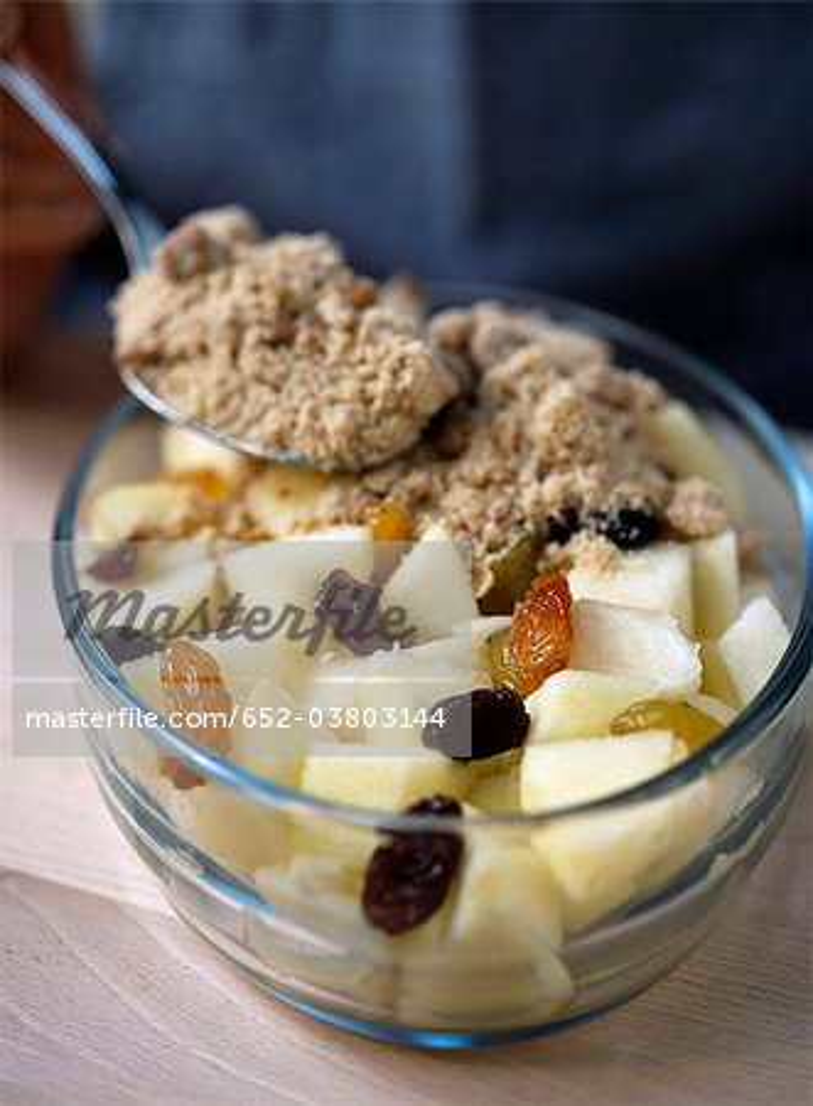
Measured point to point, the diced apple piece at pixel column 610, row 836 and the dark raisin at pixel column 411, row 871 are 1.1 in apart.
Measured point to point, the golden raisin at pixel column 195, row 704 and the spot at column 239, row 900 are 1.2 in apart.
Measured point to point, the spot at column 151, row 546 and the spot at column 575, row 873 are 4.4 in apart.
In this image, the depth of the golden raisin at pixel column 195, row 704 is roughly 12.9 in.
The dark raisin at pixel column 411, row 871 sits 11.8 in from the camera.
